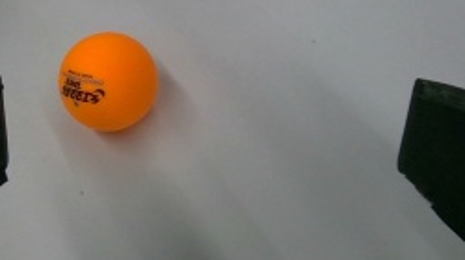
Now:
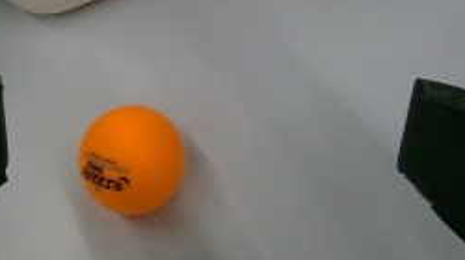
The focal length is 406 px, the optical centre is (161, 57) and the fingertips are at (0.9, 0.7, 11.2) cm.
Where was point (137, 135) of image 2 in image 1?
[112, 55]
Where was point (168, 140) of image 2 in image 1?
[141, 61]
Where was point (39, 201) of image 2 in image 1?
[24, 129]
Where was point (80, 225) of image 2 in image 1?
[63, 147]
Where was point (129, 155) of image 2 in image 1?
[104, 70]
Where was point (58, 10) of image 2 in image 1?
out of view
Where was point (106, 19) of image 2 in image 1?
out of view
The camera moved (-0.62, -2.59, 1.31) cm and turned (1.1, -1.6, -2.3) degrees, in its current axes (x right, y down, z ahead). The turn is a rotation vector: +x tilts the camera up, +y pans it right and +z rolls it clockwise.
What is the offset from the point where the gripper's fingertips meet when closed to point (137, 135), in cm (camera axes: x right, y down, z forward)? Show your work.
Match in image 1: (112, 55)
Lens distortion: small
Corrected for the turn = (112, 55) rotated by (-1.1, 1.6, 2.3) degrees = (123, 61)
Parallax in y = 61 - 135 = -74 px
Pixels from centre = 61 - 57 = 4 px
Depth = (focal length * move down - pixels from centre * move ahead) / parallax = (406 * (-2.59) - 4 * 1.31) / (-74) = (-1051.54 - 5.24) / (-74) = -1056.78 / (-74) = 14.3 cm
Right of the camera = (x - centre x) * depth / focal length = (137 - 161) * 14.3 / 406 = -0.8 cm
Down from the camera = (y - centre y) * depth / focal length = (135 - 57) * 14.3 / 406 = 2.7 cm
Offset = (right, down, depth) - fingertips = (-0.8, 2.7, 14.3) - (0.9, 0.7, 11.2) = (-1.7, 2.0, 3.1) cm
Would the fingertips close on that exact spot? no
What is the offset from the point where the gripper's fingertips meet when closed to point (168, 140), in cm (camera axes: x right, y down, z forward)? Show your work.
Match in image 1: (141, 61)
Lens distortion: small
Corrected for the turn = (141, 61) rotated by (-1.1, 1.6, 2.3) degrees = (152, 68)
Parallax in y = 68 - 140 = -72 px
Pixels from centre = 68 - 57 = 11 px
Depth = (focal length * move down - pixels from centre * move ahead) / parallax = (406 * (-2.59) - 11 * 1.31) / (-72) = (-1051.54 - 14.41) / (-72) = -1065.95 / (-72) = 14.8 cm
Right of the camera = (x - centre x) * depth / focal length = (168 - 161) * 14.8 / 406 = 0.3 cm
Down from the camera = (y - centre y) * depth / focal length = (140 - 57) * 14.8 / 406 = 3.0 cm
Offset = (right, down, depth) - fingertips = (0.3, 3.0, 14.8) - (0.9, 0.7, 11.2) = (-0.6, 2.3, 3.6) cm
Would the fingertips close on that exact spot? no
